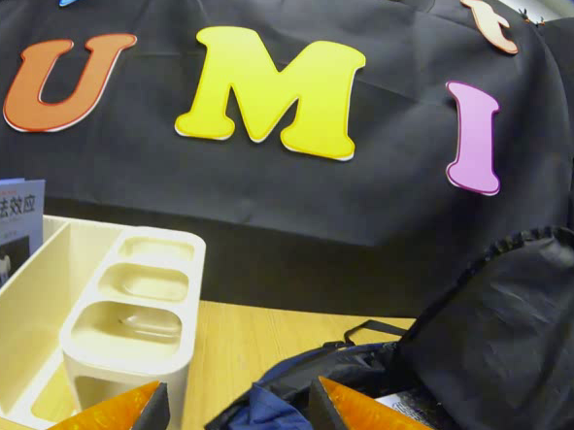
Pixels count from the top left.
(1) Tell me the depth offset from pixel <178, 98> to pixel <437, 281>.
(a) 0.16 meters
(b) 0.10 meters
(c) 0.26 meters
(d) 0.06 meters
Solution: b
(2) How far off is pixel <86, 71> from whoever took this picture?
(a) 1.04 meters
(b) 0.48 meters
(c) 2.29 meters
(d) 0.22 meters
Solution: b
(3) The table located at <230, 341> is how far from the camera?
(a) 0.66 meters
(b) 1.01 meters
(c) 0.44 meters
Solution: c
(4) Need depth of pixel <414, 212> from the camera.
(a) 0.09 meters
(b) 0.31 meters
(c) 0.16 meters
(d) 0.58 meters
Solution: d
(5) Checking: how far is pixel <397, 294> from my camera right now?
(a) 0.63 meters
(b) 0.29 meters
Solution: a
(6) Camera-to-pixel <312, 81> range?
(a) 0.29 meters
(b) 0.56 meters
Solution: b
